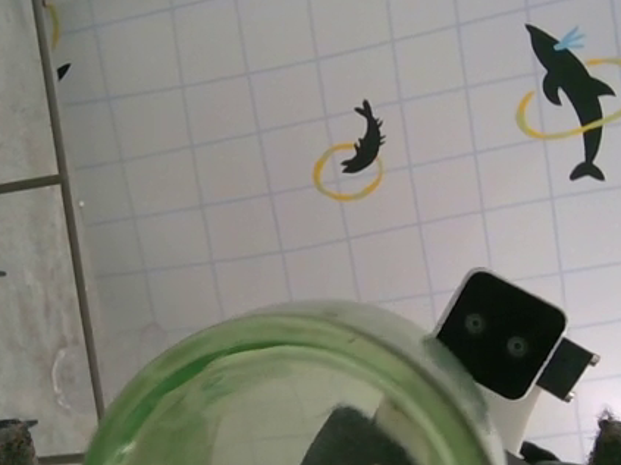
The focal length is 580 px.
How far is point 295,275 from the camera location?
0.691 m

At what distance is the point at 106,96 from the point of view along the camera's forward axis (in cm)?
70.1

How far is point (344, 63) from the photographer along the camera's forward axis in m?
0.670

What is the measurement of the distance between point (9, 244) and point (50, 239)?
0.216 feet

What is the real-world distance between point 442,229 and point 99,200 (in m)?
0.417

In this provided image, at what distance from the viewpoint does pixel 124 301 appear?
2.334 feet

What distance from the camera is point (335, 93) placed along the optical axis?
673 millimetres

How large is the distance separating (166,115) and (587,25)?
48.8 cm

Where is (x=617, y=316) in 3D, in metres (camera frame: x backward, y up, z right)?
(-0.657, -0.096, 0.353)

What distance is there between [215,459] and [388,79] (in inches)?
24.78

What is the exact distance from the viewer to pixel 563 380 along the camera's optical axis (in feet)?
0.719

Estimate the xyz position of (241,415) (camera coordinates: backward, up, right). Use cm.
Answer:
(-8.1, -2.6, -1.0)

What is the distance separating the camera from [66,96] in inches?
27.76

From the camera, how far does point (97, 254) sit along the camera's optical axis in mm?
711

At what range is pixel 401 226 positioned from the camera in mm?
675

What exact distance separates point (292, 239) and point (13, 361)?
0.329m

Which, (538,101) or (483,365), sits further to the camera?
(538,101)

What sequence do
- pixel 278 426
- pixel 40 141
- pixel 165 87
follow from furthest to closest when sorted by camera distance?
pixel 165 87 > pixel 40 141 > pixel 278 426

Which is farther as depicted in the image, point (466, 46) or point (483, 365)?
point (466, 46)

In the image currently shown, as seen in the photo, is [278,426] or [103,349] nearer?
[278,426]

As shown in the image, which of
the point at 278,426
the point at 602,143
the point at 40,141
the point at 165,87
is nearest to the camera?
the point at 278,426

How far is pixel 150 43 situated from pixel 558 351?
2.016 ft

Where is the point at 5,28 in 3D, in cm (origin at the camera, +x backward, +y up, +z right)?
(-54.5, 19.2, -28.8)
